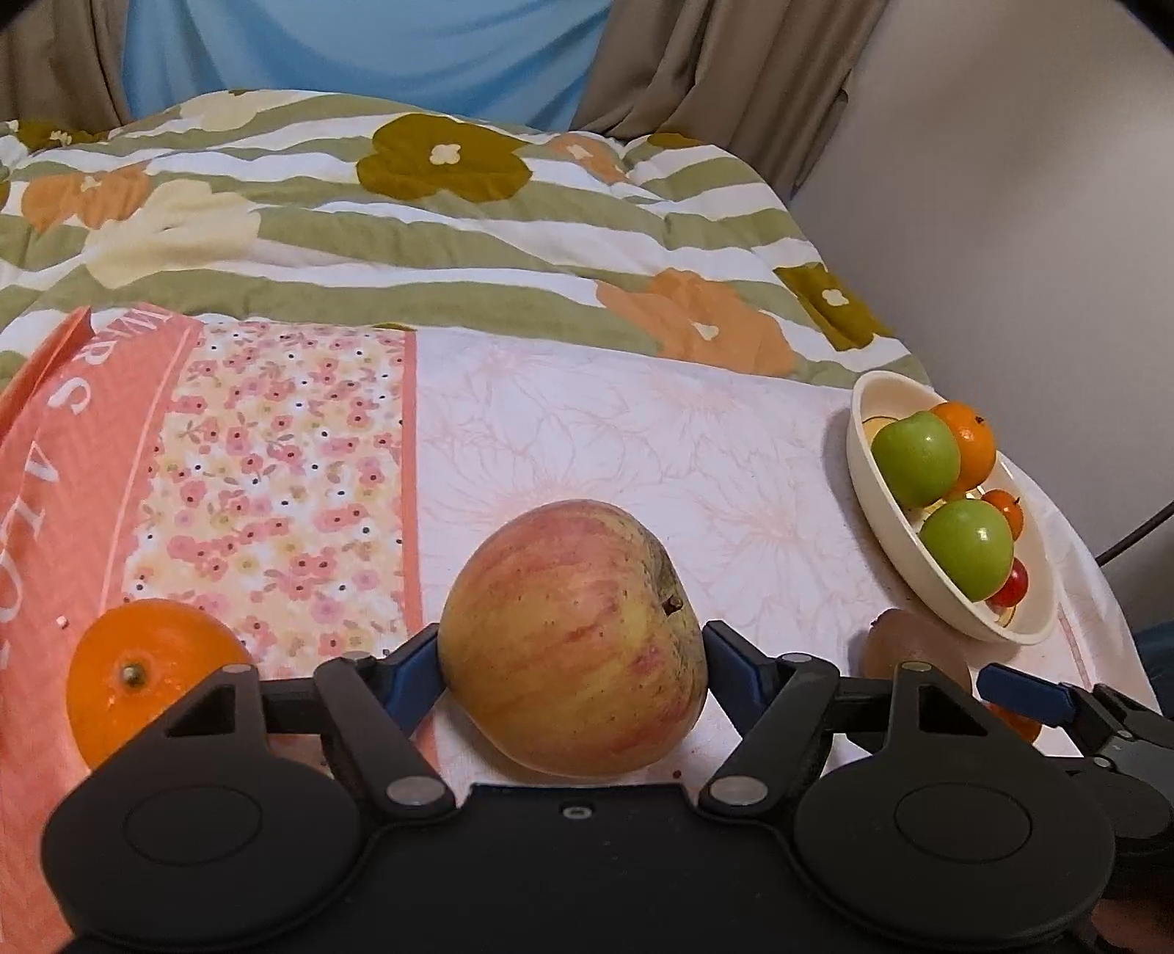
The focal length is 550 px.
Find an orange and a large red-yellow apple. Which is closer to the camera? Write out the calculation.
Orange: pixel (972, 432), depth ≈ 28.3 cm
Large red-yellow apple: pixel (572, 654), depth ≈ 10.8 cm
Comparison: 10.8 < 28.3
Answer: large red-yellow apple
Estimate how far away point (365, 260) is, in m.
0.552
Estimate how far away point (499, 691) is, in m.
0.114
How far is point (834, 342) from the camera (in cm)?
78.8
